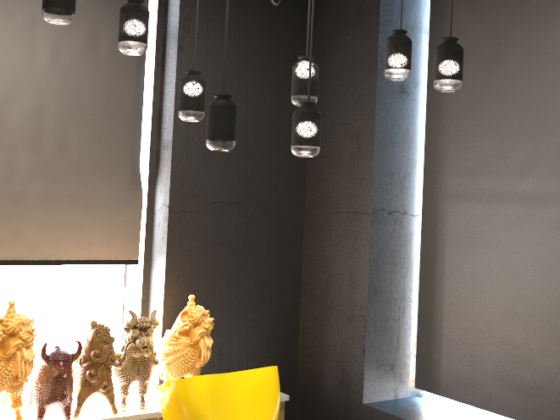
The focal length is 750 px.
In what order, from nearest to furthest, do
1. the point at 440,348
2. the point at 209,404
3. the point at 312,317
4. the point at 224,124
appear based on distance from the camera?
the point at 224,124 → the point at 209,404 → the point at 440,348 → the point at 312,317

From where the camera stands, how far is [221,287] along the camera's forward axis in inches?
198

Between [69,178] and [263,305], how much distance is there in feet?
5.25

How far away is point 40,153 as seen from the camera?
4471 mm

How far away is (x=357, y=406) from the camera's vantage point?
16.2 ft

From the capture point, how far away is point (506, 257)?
457 centimetres

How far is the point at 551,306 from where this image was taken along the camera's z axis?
14.2ft

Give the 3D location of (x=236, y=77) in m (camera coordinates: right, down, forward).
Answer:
(-0.29, -0.90, 5.03)

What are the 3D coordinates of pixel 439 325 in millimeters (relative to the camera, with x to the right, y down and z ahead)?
(1024, 743, 4966)

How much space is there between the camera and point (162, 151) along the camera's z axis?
16.0ft

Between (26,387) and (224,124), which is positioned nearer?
(224,124)

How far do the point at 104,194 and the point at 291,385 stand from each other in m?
1.93

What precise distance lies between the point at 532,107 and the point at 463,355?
1.58 m

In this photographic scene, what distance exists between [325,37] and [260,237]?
4.89ft

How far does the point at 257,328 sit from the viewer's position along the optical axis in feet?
17.1

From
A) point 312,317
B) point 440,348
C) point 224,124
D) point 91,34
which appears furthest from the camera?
point 312,317

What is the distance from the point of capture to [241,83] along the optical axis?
505 centimetres

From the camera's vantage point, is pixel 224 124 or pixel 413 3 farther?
pixel 413 3

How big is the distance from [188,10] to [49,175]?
139cm

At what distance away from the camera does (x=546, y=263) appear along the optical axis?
4352mm

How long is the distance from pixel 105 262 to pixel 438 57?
2.54m

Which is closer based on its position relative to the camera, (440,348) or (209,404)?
(209,404)

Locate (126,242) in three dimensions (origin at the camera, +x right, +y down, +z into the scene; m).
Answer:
(-1.00, 0.21, 4.83)
